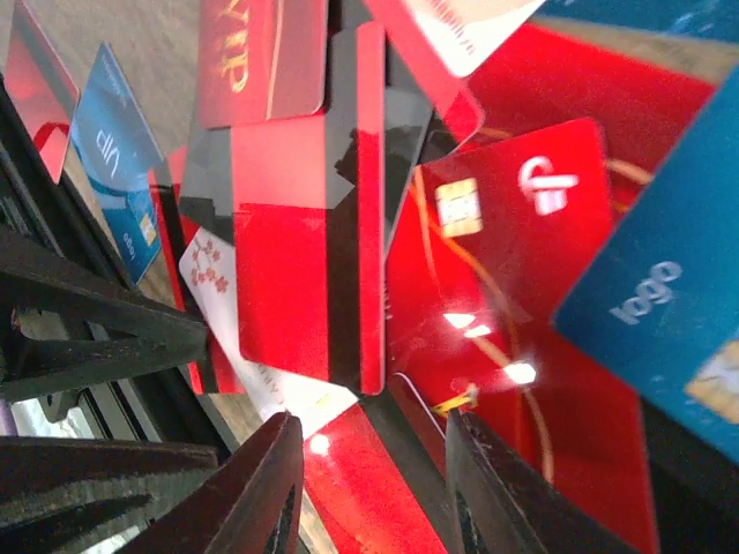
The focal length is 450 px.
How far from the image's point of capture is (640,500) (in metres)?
0.078

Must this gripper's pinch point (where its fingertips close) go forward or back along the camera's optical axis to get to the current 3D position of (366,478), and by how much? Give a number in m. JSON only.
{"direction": "forward", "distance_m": 0.023}

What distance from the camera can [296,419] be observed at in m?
0.095

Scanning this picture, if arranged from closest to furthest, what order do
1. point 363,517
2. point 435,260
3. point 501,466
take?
1. point 501,466
2. point 435,260
3. point 363,517

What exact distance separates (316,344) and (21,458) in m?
0.067

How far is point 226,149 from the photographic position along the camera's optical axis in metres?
0.136

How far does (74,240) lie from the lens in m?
0.223

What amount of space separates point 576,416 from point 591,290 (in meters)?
0.024

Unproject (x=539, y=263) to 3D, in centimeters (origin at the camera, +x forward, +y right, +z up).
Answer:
(8.4, 3.2, 0.2)

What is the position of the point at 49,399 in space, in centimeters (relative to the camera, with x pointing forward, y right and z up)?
(24.7, -17.7, -6.8)

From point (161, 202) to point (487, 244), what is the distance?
12.7 cm

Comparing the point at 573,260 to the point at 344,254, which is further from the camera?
the point at 344,254

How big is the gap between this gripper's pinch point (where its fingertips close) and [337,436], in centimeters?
3.0

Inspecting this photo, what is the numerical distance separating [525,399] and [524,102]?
0.057 meters

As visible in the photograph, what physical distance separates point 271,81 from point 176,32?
5.6cm

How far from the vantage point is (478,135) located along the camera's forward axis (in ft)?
0.291

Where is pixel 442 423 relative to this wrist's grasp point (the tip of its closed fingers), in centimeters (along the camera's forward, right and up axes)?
(0.5, 1.5, 0.2)

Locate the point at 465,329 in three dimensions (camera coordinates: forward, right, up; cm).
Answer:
(9.4, 2.1, -1.1)

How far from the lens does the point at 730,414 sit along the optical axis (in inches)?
2.70

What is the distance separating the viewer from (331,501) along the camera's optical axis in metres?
0.129

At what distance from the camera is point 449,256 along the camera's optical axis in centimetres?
9.5

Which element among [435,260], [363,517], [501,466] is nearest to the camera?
[501,466]

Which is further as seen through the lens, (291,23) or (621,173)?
(291,23)

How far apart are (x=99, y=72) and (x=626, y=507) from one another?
0.226m

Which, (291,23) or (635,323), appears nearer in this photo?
(635,323)

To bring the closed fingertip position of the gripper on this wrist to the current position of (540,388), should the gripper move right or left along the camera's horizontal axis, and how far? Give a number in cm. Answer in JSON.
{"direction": "right", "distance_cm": 3.2}

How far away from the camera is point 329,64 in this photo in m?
0.108
